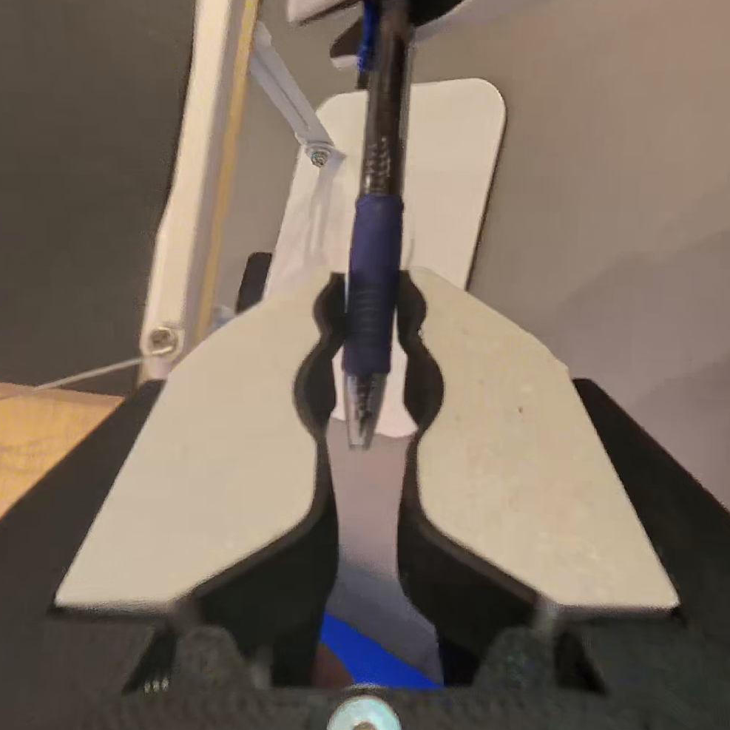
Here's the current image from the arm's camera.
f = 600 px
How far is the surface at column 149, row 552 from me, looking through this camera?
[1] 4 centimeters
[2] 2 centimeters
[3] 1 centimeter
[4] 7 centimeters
[4] 7 centimeters
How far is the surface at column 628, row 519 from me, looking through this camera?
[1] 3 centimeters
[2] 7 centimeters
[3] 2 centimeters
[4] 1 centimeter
[2] 7 centimeters
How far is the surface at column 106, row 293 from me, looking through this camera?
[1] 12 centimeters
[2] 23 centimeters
[2] 23 centimeters
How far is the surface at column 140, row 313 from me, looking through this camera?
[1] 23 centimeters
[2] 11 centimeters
[1] 23 centimeters
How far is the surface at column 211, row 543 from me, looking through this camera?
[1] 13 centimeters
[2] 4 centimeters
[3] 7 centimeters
[3] 7 centimeters
